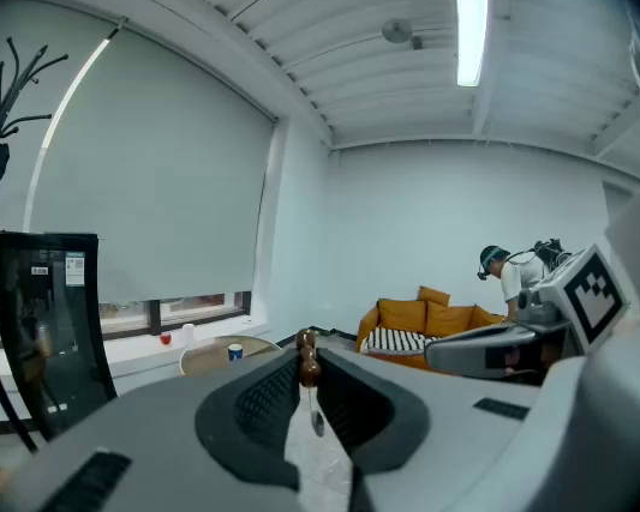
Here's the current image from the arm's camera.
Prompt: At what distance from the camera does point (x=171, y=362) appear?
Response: About 32.4 inches.

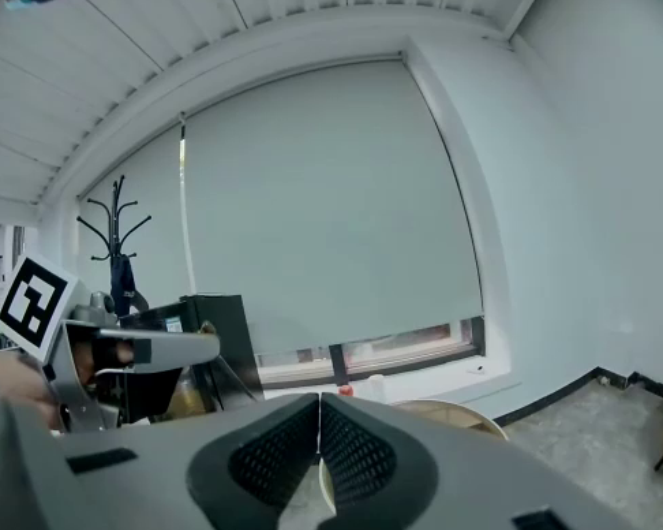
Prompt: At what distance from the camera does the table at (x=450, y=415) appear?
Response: About 24.3 inches.

